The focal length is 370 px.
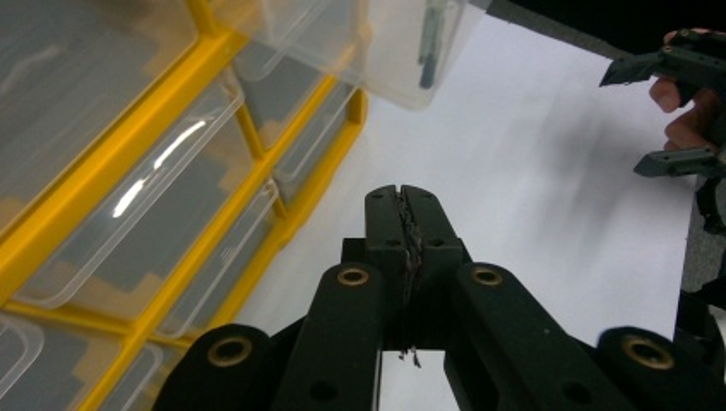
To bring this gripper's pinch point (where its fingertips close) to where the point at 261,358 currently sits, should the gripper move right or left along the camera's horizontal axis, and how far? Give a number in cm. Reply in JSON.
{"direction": "left", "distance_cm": 2.5}

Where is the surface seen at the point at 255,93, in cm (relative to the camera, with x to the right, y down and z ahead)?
(-5.7, -6.0, 19.7)

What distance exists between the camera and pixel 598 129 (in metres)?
0.413

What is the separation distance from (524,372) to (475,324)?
0.047ft

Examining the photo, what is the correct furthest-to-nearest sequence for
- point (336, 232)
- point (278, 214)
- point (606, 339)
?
1. point (336, 232)
2. point (278, 214)
3. point (606, 339)

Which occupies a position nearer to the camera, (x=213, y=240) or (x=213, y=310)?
(x=213, y=240)

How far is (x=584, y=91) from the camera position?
0.435m

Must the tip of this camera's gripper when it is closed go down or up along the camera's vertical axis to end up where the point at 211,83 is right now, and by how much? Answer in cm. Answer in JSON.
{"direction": "up", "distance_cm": 6.1}

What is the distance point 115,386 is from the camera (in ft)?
0.635

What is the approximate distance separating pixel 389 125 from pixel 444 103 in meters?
0.070

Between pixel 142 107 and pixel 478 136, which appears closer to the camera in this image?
pixel 142 107

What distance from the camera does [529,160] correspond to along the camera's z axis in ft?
1.287

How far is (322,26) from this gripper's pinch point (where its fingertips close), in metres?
0.075

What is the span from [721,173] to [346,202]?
286 millimetres

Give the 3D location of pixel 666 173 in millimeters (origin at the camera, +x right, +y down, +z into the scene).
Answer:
(222, -24, 270)

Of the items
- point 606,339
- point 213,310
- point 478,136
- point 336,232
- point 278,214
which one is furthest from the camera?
point 478,136

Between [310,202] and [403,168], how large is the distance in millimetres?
105

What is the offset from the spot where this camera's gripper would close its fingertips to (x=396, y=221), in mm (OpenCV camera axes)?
(-1, -3, -19)

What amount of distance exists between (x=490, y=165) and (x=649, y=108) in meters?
0.217

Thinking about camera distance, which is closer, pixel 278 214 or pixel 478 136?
pixel 278 214

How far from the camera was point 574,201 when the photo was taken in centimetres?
37.4

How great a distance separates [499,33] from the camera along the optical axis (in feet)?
1.535

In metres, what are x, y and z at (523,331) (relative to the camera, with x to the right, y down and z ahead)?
(0.026, 0.020, 0.059)

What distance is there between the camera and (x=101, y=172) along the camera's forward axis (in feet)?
0.427

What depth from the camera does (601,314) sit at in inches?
12.94

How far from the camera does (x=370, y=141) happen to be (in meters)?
0.393

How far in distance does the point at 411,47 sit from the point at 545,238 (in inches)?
11.70
